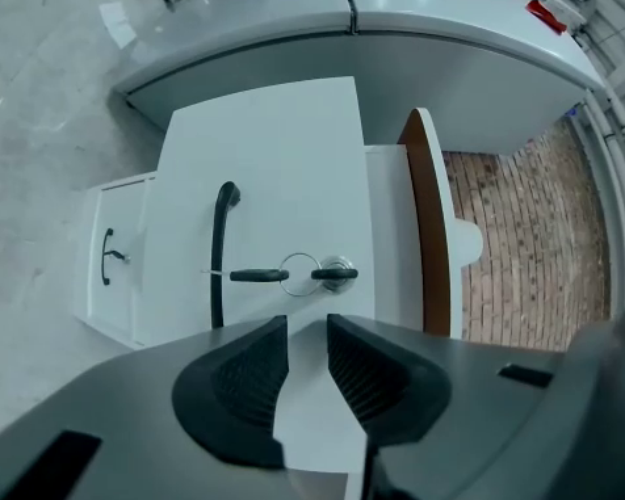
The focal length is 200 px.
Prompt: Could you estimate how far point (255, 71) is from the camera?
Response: It's about 33.9 cm away.

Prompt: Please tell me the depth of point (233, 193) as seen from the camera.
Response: Looks like 11.2 cm.

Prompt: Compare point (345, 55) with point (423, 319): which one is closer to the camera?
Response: Pretty sure it's point (423, 319).

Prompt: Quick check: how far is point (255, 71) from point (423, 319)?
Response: Around 57.7 cm, point to point.

